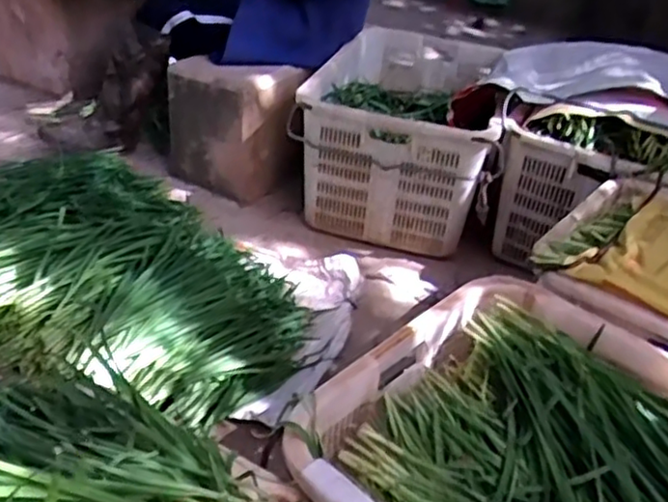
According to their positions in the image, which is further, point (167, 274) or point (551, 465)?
point (167, 274)

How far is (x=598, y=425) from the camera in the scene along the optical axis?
0.815 m

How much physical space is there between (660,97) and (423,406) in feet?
3.235

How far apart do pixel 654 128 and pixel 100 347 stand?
115.6cm

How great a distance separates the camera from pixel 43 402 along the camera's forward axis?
721 millimetres

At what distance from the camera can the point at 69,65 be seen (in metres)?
2.112

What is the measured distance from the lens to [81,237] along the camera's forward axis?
1.251 m

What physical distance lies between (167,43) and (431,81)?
0.748 m

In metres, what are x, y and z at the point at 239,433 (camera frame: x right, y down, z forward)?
(-0.162, 0.314, 1.188)

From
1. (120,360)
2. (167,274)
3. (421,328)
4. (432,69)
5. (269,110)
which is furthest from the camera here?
(432,69)

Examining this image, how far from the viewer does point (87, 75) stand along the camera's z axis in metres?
2.159

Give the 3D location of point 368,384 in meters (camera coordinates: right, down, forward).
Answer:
(0.042, 0.162, 0.839)

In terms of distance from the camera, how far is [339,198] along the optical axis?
166.0 centimetres

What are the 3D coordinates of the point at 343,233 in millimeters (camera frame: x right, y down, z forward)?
(23, -44, 1707)

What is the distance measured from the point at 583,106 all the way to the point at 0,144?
1481 mm

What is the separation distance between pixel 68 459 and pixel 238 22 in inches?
51.38

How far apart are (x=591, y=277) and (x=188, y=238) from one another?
752mm

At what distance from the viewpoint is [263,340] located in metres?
1.286

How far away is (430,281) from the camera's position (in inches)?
63.34

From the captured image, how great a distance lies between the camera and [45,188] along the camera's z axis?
1.421 metres

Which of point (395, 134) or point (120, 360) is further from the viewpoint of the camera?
point (395, 134)

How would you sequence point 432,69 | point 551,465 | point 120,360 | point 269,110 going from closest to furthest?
point 551,465 < point 120,360 < point 269,110 < point 432,69
